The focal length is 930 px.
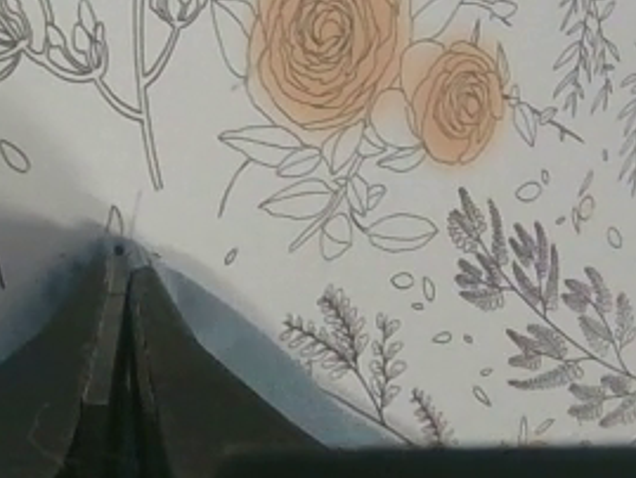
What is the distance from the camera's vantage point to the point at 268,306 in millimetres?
188

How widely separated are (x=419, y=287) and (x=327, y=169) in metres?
0.041

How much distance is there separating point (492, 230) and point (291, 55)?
7.4cm

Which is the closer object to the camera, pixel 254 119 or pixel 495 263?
pixel 254 119

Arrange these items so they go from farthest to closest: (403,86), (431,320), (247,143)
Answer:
(431,320)
(403,86)
(247,143)

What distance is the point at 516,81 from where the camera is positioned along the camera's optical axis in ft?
0.718

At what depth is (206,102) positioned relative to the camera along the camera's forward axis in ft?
0.545

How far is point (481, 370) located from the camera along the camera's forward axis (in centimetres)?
23.7

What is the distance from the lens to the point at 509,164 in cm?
22.4

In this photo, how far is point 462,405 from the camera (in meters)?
0.235

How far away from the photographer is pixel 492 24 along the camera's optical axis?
0.686ft

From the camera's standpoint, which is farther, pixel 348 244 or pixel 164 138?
pixel 348 244

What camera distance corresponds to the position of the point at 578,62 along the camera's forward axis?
0.758ft

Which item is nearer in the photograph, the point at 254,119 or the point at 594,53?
the point at 254,119

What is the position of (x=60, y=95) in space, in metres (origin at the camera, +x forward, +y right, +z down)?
(0.147, -0.042, -0.023)

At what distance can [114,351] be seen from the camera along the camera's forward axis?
104mm

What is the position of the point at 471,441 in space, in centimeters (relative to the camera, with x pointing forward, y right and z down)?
(24.2, 3.6, 4.9)

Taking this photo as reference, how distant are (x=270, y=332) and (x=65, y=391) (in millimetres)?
103

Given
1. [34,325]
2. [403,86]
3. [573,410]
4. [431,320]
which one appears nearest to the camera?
[34,325]

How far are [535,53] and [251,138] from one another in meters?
0.080

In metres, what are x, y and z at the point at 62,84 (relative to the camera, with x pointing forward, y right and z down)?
(0.146, -0.041, -0.025)

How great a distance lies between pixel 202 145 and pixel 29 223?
0.117ft

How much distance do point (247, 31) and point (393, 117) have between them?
0.042m
